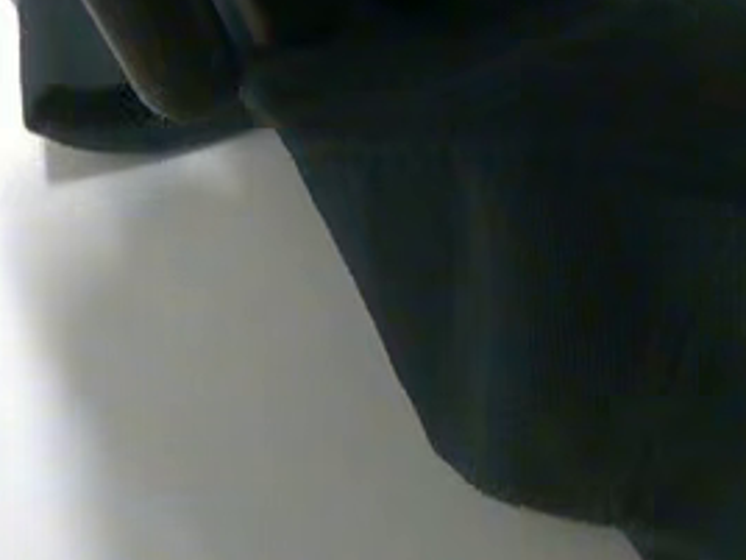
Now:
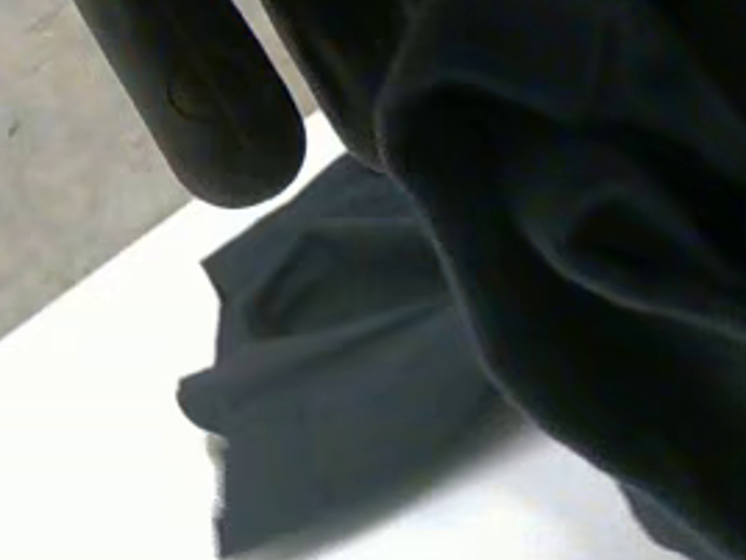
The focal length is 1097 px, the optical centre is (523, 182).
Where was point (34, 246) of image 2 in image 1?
out of view
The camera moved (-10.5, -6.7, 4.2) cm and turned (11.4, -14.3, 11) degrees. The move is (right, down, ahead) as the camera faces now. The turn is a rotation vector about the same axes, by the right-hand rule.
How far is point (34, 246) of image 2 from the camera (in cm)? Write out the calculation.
Same point in image 1: out of view, so can't triangulate
Depth by eye ≈ 67.7 cm
